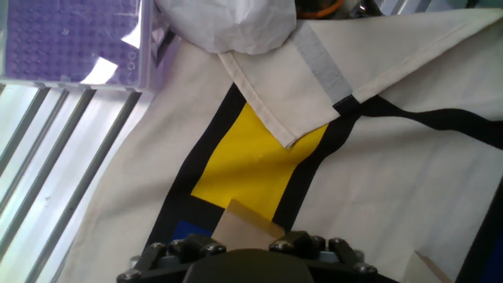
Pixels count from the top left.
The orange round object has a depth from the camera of 363 mm.
